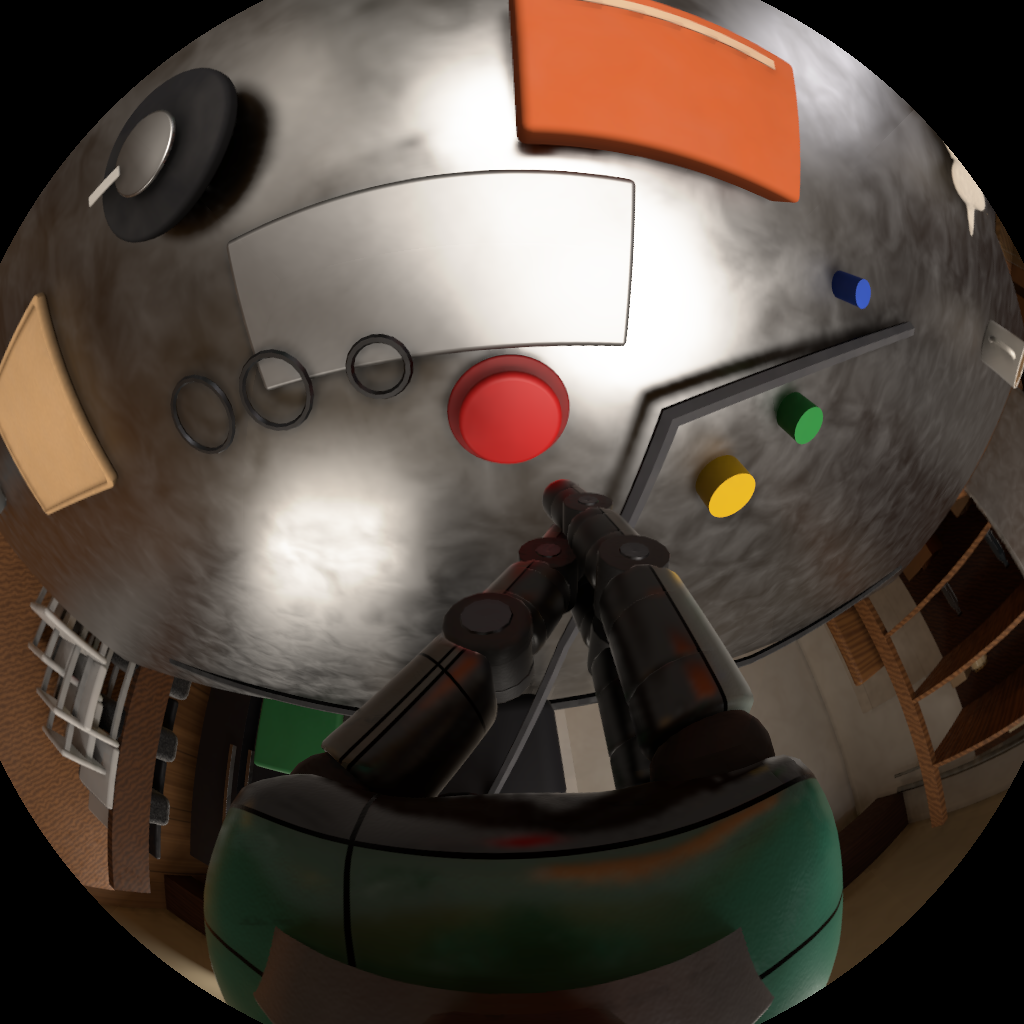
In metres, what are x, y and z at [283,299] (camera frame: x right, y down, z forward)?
(-0.122, -0.113, 0.130)

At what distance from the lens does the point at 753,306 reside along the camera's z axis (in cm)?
15.8

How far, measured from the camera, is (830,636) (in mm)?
2397

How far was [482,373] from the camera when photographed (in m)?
0.179

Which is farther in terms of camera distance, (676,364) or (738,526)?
(738,526)

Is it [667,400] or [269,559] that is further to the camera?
[269,559]

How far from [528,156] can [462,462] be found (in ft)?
0.632

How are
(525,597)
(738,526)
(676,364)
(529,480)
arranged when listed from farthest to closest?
1. (738,526)
2. (529,480)
3. (676,364)
4. (525,597)

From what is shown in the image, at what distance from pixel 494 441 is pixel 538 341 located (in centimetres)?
6.3

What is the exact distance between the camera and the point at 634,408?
0.690ft

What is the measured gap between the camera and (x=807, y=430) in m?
0.199

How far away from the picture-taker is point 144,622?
377 mm

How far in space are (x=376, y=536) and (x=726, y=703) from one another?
10.74 inches

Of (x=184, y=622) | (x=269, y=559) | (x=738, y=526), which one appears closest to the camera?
(x=269, y=559)

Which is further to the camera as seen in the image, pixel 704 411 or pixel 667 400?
pixel 667 400

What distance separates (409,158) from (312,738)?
2.103 m

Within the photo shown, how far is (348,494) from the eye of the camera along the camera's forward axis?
0.774 ft

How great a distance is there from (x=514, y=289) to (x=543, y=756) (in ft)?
1.844

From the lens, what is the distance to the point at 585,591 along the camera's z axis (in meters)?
0.103

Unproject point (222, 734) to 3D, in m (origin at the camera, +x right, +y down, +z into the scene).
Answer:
(-2.625, 2.017, 1.836)

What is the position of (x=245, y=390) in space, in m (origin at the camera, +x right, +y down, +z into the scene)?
(-0.163, -0.075, 0.157)

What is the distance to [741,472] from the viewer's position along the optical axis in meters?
0.227

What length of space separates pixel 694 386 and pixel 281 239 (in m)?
0.264
